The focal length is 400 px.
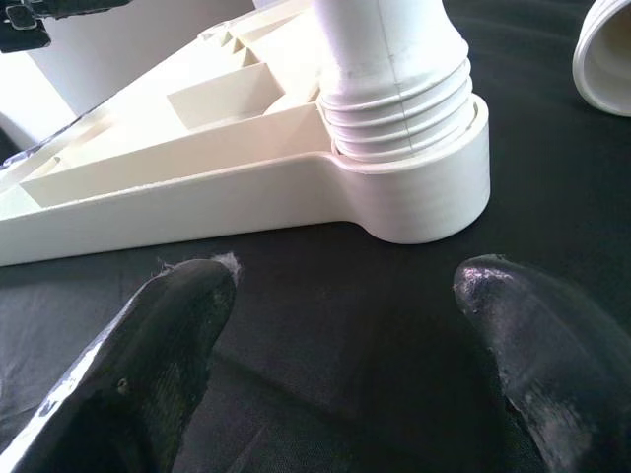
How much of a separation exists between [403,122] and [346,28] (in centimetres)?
3.0

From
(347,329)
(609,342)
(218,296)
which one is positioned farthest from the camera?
(347,329)

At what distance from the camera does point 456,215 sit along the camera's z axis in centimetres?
13.7

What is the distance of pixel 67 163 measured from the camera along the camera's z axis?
0.304m

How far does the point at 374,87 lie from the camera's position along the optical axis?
109 millimetres

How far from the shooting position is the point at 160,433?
0.215 ft

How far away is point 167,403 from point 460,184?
0.104 metres

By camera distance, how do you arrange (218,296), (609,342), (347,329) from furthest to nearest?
(347,329)
(218,296)
(609,342)

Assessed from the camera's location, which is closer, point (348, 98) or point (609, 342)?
point (609, 342)

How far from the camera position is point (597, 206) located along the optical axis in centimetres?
13.2

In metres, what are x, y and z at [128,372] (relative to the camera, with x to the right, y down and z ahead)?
(-0.028, 0.020, 0.060)

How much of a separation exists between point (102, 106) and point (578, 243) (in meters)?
0.374

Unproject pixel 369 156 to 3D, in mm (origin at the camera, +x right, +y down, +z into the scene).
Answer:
(16, -25, 124)

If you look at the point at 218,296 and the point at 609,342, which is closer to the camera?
the point at 609,342

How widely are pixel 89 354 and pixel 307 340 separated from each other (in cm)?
8.5

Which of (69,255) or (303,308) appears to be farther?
(69,255)

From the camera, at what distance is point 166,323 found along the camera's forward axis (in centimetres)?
6.8

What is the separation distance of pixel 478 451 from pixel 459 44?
4.09 inches

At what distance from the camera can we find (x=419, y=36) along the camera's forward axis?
10.4cm

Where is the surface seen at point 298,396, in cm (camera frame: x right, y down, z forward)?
(-0.6, 4.9, 12.4)

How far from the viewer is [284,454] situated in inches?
4.37

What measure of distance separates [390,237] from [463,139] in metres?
0.045

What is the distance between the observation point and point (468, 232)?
145 millimetres
